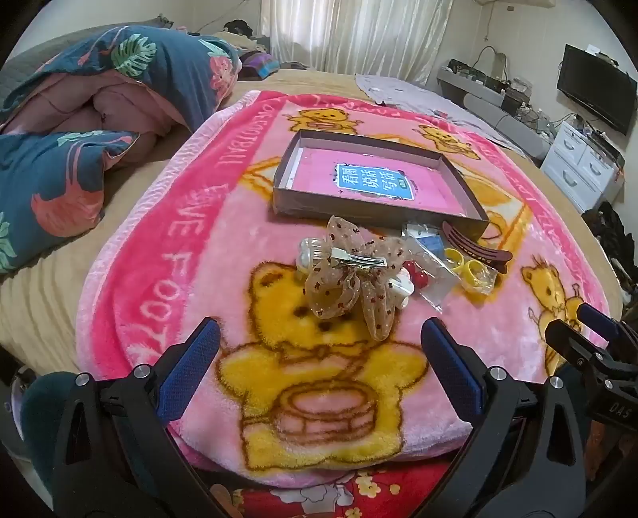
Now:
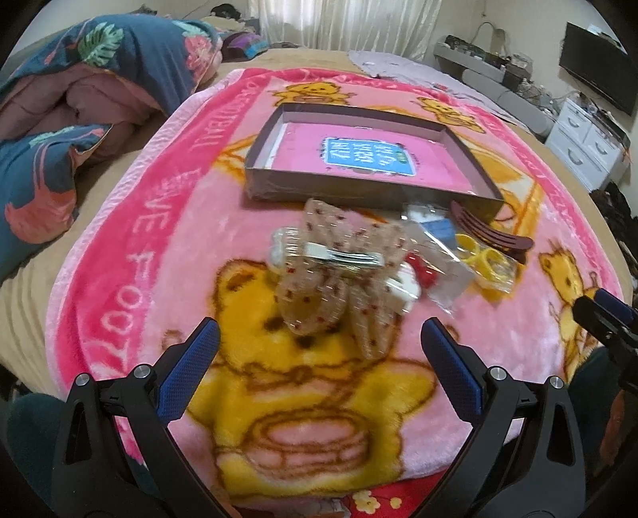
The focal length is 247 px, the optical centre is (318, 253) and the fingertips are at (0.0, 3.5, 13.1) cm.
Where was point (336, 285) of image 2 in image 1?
[353, 279]
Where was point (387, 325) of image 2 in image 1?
[389, 313]
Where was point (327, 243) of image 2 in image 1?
[346, 249]
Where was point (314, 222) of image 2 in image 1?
[336, 234]
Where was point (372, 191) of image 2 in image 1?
[378, 212]
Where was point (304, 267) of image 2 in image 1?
[329, 266]
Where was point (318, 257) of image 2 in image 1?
[340, 258]
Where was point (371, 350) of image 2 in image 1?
[377, 332]
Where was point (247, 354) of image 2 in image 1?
[280, 334]
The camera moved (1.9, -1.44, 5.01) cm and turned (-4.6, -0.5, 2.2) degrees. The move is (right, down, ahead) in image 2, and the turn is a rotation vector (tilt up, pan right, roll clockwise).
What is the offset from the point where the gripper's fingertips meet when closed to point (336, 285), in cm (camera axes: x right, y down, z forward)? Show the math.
Match in image 1: (353, 279)
Lens distortion: small
Corrected for the turn = (353, 279) rotated by (4.6, 0.5, -2.2) degrees = (356, 258)
Disparity in y = 258 - 285 = -27 px
Pixels from centre = 258 - 253 = 5 px
Depth = (focal length * move down - pixels from centre * move ahead) / disparity = (247 * (-1.44) - 5 * 5.01) / (-27) = (-355.68 - 25.05) / (-27) = -380.73 / (-27) = 14.1 cm
Right of the camera = (x - centre x) * depth / focal length = (336 - 318) * 14.1 / 247 = 1.0 cm
Down from the camera = (y - centre y) * depth / focal length = (285 - 253) * 14.1 / 247 = 1.8 cm
From the fingertips = (right, down, depth) - fingertips = (1.0, 1.8, 14.1) - (0.0, 3.5, 13.1) = (1.0, -1.7, 1.0) cm
Between the fingers? maybe
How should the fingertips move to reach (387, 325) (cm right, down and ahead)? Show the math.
Match in image 1: (389, 313)
Lens distortion: small
Corrected for the turn = (389, 313) rotated by (4.6, 0.5, -2.2) degrees = (392, 290)
Disparity in y = 290 - 325 = -35 px
Pixels from centre = 290 - 253 = 37 px
Depth = (focal length * move down - pixels from centre * move ahead) / disparity = (247 * (-1.44) - 37 * 5.01) / (-35) = (-355.68 - 185.37) / (-35) = -541.05 / (-35) = 15.5 cm
Right of the camera: about 4.6 cm
Down from the camera: about 4.8 cm
From the fingertips = (right, down, depth) - fingertips = (4.6, 4.8, 15.5) - (0.0, 3.5, 13.1) = (4.6, 1.3, 2.4) cm
Between the fingers? no
